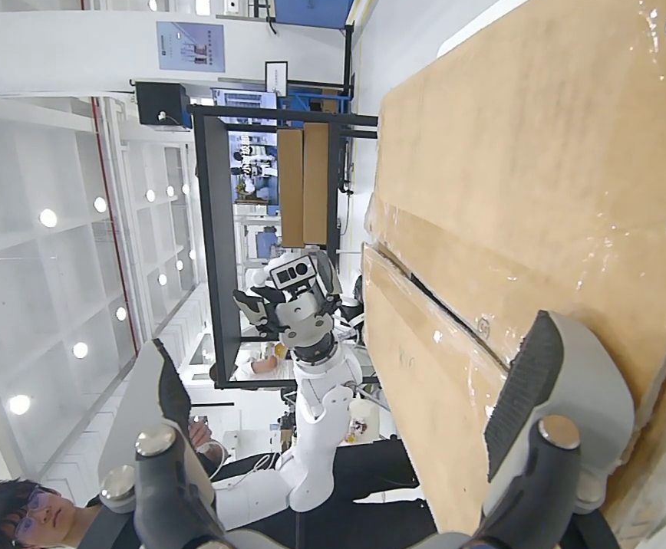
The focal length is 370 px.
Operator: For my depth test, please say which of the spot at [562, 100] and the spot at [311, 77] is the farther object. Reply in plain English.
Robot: The spot at [311, 77] sits farther back.
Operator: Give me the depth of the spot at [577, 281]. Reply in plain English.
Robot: Roughly 0.090 metres.
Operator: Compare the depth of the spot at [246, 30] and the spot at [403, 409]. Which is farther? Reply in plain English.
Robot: The spot at [246, 30] is farther.
